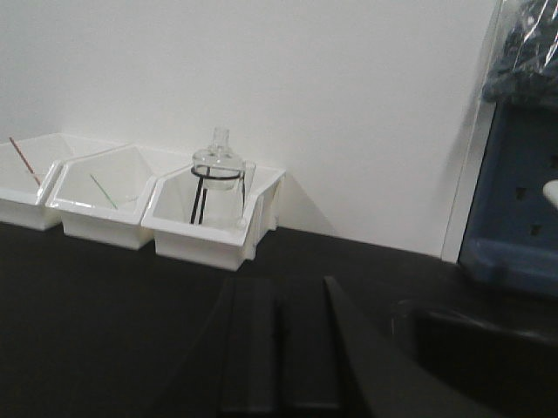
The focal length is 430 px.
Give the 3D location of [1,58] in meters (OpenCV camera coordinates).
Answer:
(-0.550, -0.275, 0.859)

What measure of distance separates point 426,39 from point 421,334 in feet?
1.467

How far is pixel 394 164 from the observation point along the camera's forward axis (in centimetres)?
74.2

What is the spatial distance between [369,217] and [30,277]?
1.756 feet

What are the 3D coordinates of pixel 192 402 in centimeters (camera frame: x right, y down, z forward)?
(-1.3, 3.2, 6.7)

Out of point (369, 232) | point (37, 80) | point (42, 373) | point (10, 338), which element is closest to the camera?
point (42, 373)

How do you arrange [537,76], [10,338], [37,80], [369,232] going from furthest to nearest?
[37,80], [369,232], [537,76], [10,338]

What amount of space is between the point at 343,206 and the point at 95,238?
1.378 feet

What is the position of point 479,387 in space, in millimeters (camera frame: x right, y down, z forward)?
(210, 200, 455)

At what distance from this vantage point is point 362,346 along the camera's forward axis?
8.2 centimetres

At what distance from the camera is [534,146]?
65.1cm

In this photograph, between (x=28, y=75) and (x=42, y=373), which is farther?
(x=28, y=75)

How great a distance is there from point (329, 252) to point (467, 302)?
0.225 m

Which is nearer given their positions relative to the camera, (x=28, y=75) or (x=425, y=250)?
(x=425, y=250)

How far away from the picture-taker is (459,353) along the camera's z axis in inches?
19.78

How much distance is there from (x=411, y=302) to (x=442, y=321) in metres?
0.051

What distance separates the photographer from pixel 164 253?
652mm

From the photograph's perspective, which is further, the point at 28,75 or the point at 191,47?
the point at 28,75

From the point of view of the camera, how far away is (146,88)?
2.655 feet

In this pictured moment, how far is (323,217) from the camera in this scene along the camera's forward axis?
0.799 m

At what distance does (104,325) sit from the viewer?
483 millimetres

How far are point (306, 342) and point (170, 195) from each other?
606mm

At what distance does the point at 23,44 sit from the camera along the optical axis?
839mm
